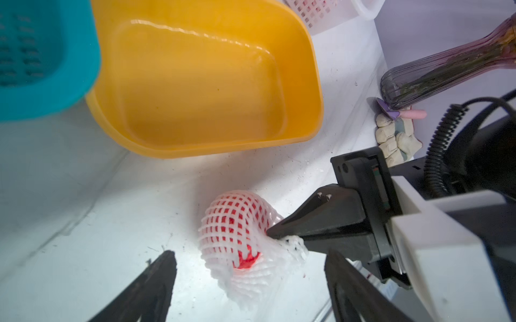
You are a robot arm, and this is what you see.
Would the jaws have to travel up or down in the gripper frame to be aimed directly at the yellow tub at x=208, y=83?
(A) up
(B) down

(A) up

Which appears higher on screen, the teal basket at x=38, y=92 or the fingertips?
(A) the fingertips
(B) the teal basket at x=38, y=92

(B) the teal basket at x=38, y=92

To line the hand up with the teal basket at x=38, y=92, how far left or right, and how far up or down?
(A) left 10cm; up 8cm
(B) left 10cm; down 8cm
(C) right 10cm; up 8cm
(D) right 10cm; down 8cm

(A) left 10cm; up 8cm

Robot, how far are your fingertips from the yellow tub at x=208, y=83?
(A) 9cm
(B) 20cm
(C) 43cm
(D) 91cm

(B) 20cm

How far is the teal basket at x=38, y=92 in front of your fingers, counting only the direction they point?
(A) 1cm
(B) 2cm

(B) 2cm

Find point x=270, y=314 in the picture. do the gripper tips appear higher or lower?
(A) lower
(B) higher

(B) higher

